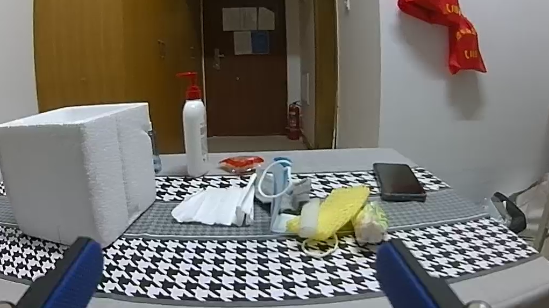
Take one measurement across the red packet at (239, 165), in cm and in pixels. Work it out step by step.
Real span ~ 8.4 cm
Edges: (220, 165), (260, 165)
Span in the image = 260 - 220 = 40 px
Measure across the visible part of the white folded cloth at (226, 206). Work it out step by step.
Real span ~ 12.1 cm
Edges: (177, 221), (254, 198)
Span in the image = sqrt((254 - 177)**2 + (221 - 198)**2) = 80 px
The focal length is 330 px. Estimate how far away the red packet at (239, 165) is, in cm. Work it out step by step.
Distance from the camera = focal length * real span / span in the image = 330 * 8.4 / 40 = 69.3 cm
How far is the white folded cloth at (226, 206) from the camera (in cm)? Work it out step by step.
Distance from the camera = focal length * real span / span in the image = 330 * 12.1 / 80 = 49.9 cm
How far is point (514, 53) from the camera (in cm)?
135.1
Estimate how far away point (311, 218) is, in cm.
39.1
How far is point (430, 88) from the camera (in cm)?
144.4
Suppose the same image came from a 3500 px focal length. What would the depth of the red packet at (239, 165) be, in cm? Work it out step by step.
Distance from the camera = focal length * real span / span in the image = 3500 * 8.4 / 40 = 735.0 cm
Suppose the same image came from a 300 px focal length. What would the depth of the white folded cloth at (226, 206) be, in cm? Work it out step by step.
Distance from the camera = focal length * real span / span in the image = 300 * 12.1 / 80 = 45.4 cm
